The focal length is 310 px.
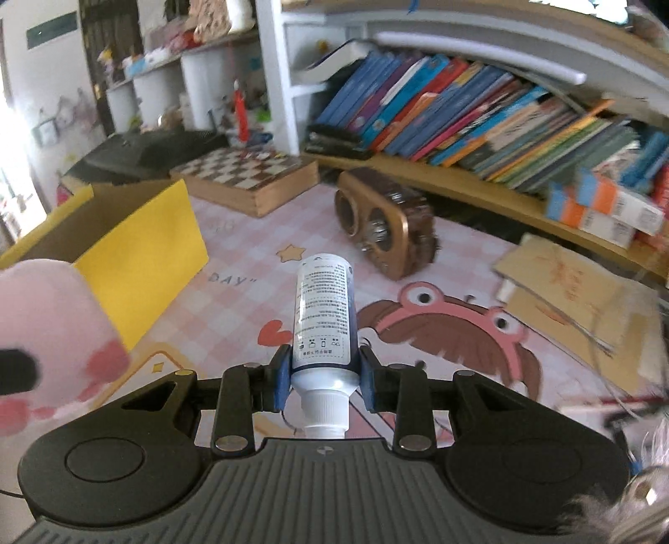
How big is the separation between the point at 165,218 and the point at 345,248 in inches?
8.43

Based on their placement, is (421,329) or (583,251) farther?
(583,251)

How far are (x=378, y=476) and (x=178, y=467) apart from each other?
0.04m

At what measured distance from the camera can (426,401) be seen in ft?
0.24

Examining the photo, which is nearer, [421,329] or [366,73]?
[421,329]

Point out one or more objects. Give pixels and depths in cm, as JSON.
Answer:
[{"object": "bottle", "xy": [324, 318], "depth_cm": 13.6}]

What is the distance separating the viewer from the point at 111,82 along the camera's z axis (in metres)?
1.40

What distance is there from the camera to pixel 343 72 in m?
0.47

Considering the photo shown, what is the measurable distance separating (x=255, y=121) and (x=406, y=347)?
1.930 ft

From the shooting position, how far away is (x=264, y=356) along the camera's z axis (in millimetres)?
273

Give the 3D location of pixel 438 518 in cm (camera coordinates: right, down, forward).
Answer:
(1.8, 3.7, 3.5)

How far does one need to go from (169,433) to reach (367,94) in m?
0.55

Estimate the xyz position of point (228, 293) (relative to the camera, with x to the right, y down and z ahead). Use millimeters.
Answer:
(-105, 17, 338)

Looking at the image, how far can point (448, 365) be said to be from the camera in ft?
0.81

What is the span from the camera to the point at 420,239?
0.954 feet

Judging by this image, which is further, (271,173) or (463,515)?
(271,173)

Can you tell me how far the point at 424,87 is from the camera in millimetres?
403

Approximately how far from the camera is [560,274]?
299 millimetres
